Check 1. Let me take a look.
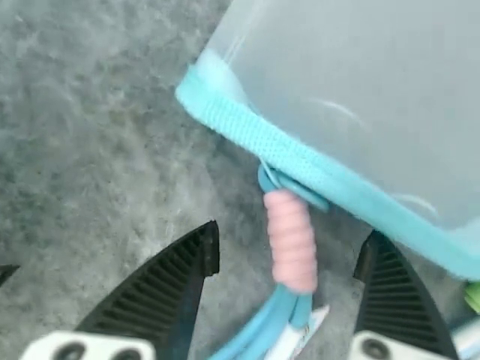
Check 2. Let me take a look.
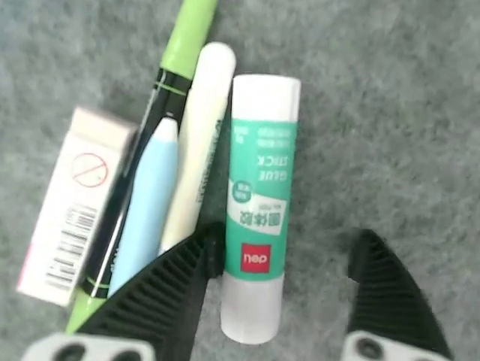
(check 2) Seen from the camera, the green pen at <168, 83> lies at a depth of 10.6 cm.
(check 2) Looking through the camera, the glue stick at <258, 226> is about 10.8 cm away.
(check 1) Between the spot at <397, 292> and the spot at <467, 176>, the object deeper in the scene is the spot at <467, 176>.
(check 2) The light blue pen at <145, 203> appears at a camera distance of 10.4 cm.
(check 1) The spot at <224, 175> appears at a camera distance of 12.8 cm.
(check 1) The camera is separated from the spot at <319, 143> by 12.5 cm.
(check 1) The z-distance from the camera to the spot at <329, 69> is 11.7 cm.
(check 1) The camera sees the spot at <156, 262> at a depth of 10.3 cm.
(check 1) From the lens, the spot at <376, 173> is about 12.8 cm away.
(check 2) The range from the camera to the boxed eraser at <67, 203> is 10.3 cm.
